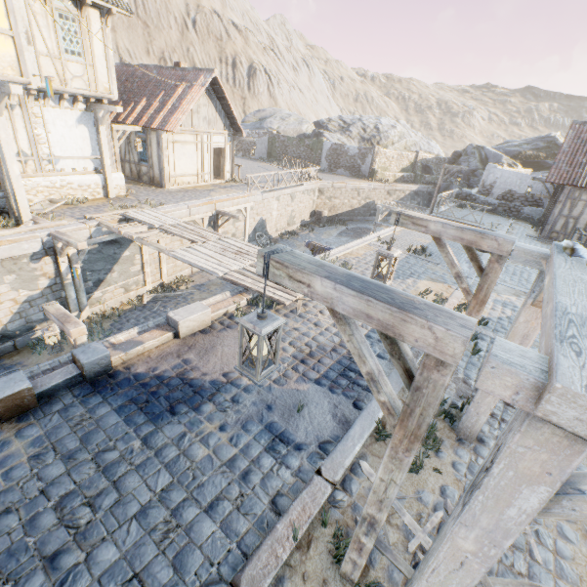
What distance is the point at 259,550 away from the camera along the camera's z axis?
318cm

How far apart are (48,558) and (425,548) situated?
376 cm

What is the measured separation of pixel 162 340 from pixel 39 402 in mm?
1930

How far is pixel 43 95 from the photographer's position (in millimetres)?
11302

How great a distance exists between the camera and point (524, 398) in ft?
4.90

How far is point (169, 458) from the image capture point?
156 inches

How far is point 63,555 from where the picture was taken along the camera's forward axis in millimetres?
3015

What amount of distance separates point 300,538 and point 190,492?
1323 mm

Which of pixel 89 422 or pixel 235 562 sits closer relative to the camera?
pixel 235 562

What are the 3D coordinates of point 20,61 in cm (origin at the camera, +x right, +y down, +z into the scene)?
(-685, -583, 779)

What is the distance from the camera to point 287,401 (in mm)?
4986

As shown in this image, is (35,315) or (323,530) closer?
(323,530)

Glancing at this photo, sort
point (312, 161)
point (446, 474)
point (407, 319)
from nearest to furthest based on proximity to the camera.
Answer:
point (407, 319) < point (446, 474) < point (312, 161)

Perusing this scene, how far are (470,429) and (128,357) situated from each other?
5573 millimetres

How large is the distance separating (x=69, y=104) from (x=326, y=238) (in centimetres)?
1645

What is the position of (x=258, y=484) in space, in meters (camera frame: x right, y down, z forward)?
(-0.42, 2.31, 3.80)

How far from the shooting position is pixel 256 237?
1989 cm

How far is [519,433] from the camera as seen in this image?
1566 millimetres

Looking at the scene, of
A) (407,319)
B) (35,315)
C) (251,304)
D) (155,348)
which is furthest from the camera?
(35,315)

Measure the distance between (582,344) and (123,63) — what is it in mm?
25353

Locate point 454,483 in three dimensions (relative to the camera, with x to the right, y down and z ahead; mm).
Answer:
(2107, 2486, 4106)

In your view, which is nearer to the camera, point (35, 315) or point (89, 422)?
point (89, 422)

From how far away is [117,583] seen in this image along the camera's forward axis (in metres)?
2.89
